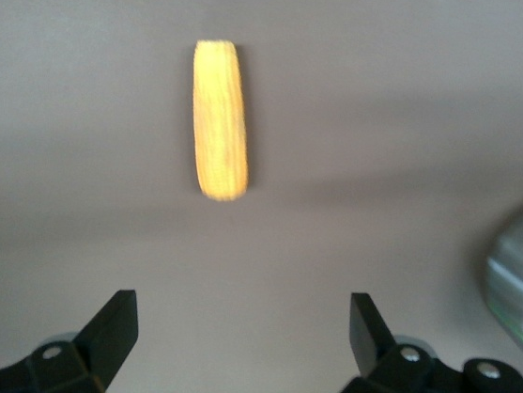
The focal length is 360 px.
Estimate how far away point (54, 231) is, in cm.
42.1
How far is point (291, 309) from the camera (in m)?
0.463
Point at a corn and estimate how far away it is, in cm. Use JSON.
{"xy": [219, 124], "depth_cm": 34.1}
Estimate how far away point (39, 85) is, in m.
0.372
